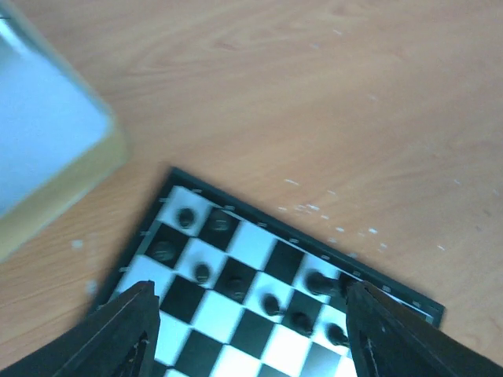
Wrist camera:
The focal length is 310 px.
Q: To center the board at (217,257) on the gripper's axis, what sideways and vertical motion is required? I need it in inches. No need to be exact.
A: You'd move 1in left and 3in down.
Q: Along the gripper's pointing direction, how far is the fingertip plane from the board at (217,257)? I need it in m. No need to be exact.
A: 0.14m along the approach axis.
